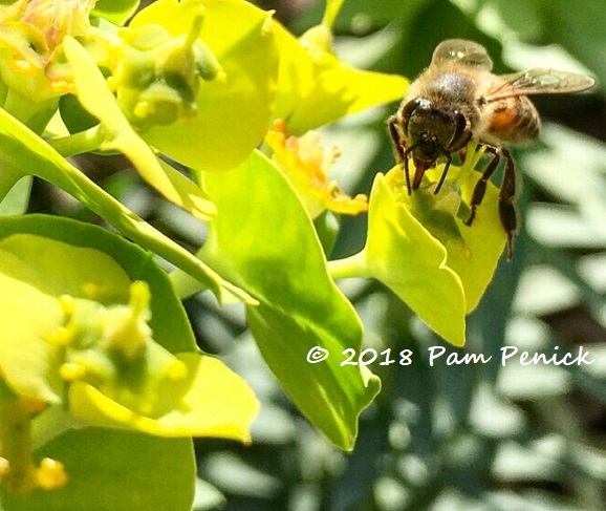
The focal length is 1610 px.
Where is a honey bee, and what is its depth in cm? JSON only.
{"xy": [472, 116], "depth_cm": 10.0}
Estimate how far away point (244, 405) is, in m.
0.07
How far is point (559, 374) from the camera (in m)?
0.13
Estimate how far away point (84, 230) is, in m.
0.07
